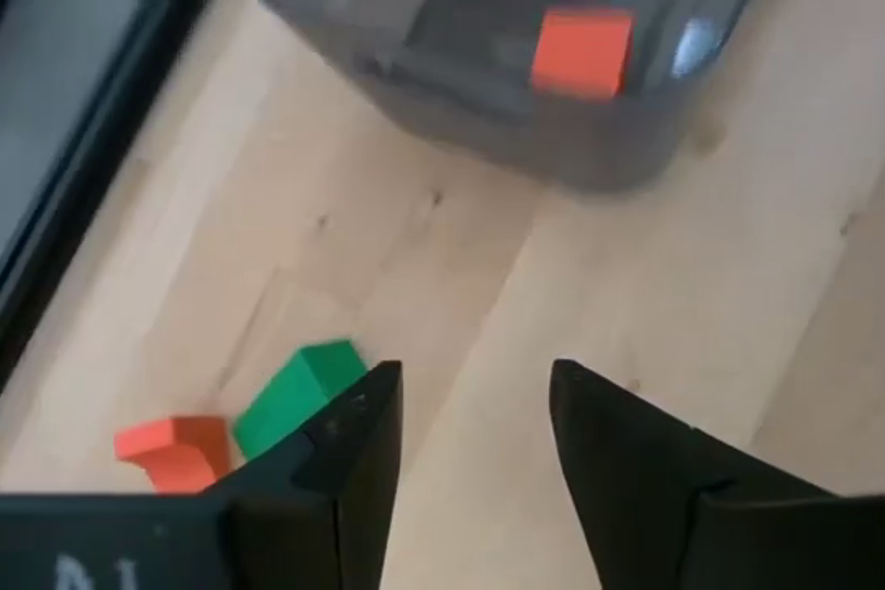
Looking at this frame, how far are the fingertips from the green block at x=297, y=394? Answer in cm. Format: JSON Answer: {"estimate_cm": 9.6}
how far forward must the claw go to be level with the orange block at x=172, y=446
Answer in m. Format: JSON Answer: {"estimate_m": 0.063}
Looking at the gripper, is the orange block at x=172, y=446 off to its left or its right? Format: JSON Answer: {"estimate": "left"}
